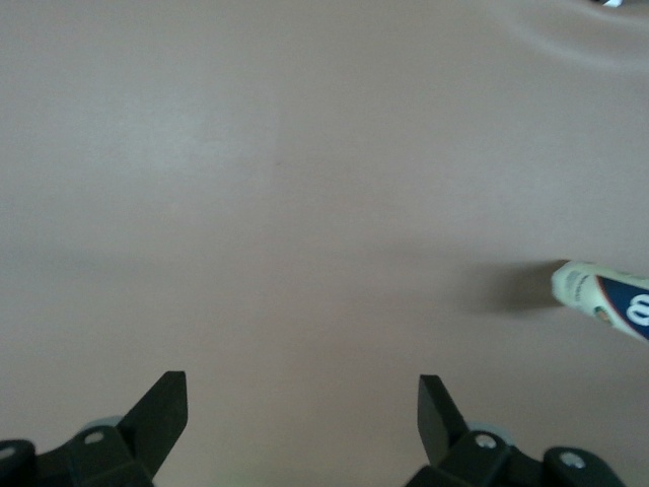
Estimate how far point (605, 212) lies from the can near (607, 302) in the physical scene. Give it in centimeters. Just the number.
18.7

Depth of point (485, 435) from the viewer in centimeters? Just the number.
10.5

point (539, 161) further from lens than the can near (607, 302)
yep

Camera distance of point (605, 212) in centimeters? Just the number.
60.3

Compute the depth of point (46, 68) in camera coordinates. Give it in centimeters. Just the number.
55.3

